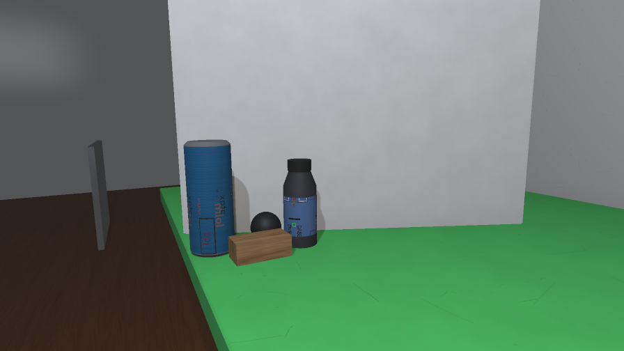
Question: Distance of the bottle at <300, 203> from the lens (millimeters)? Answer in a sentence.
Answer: The picture puts the bottle at <300, 203> at a depth of 451 mm.

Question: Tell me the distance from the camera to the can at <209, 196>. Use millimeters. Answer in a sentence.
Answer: The camera is separated from the can at <209, 196> by 419 mm.

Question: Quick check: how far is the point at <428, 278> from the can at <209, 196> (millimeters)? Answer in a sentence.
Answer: Going straight from the point at <428, 278> to the can at <209, 196> covers 250 mm.

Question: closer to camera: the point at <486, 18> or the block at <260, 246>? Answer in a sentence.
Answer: Comparing the point at <486, 18> with the block at <260, 246>, the nearer to the camera is the block at <260, 246>.

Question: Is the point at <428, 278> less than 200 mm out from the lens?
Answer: no

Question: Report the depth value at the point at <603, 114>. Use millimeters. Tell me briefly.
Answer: The camera depth at the point at <603, 114> is 646 mm.

